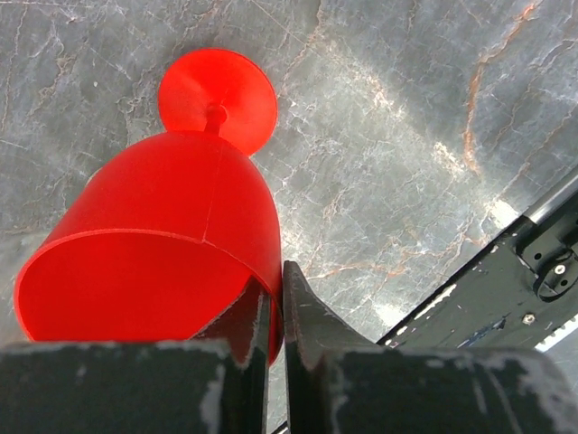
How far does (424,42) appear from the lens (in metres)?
0.253

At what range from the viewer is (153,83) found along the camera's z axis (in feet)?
0.827

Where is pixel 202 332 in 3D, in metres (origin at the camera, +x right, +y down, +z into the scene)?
(-0.018, 0.024, 0.083)

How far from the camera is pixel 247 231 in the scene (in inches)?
4.44

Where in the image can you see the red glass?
[168,217]

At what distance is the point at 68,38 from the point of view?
0.238 m

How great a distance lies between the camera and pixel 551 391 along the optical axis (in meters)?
0.032

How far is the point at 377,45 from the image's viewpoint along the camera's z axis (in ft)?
0.827

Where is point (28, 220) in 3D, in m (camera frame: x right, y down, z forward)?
(-0.191, 0.002, 0.283)

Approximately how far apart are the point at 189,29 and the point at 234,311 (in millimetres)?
209

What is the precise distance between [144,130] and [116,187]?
0.168 metres

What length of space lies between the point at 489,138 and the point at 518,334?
0.187 metres

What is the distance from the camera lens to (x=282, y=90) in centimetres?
25.9

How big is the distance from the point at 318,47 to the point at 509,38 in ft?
0.416

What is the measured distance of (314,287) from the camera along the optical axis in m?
0.322

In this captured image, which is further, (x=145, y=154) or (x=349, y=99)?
(x=349, y=99)

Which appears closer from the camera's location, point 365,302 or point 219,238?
point 219,238
